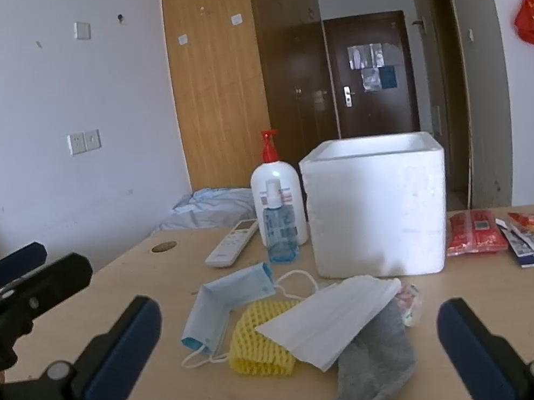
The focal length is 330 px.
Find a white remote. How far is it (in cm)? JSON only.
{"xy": [224, 256], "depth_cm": 52.7}
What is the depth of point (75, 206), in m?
1.16
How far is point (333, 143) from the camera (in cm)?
53.2
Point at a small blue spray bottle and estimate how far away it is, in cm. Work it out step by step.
Pixel: (281, 229)
Edges: (272, 179), (285, 262)
Apparent span = √((285 − 272)² + (262 − 179)²) = 84 px
Real span ≈ 13.0 cm
Distance from the camera = focal length × real span ÷ apparent span = 330 × 13.0 ÷ 84 = 51.1 cm
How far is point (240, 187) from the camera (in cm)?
194.4
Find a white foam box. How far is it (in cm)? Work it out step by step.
Pixel: (377, 218)
Edges: (307, 213), (445, 201)
Apparent span = √((445 − 307)² + (213 − 201)²) = 139 px
Real span ≈ 17.1 cm
Distance from the camera = focal length × real span ÷ apparent span = 330 × 17.1 ÷ 139 = 40.6 cm
